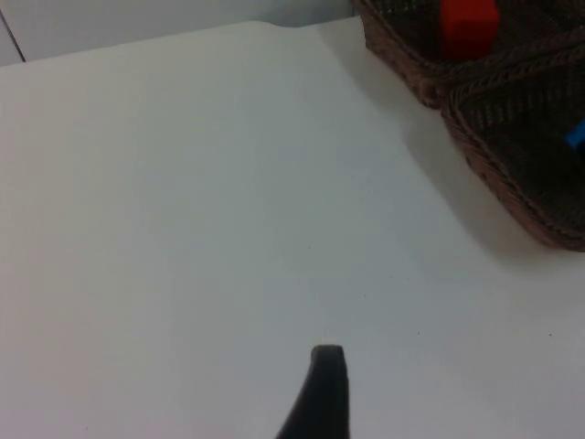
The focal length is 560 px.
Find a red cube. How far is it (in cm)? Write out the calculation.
Location: (468, 27)
Edge pixels: (441, 30), (497, 30)
Size in pixels = 497 - 441 = 56 px
True size ≈ 5.6 cm
Distance from the camera = focal length × true size / size in pixels = 560 × 5.6 / 56 = 56.0 cm
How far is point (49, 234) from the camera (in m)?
0.510
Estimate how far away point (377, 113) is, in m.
0.596
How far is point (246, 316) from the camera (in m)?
0.462
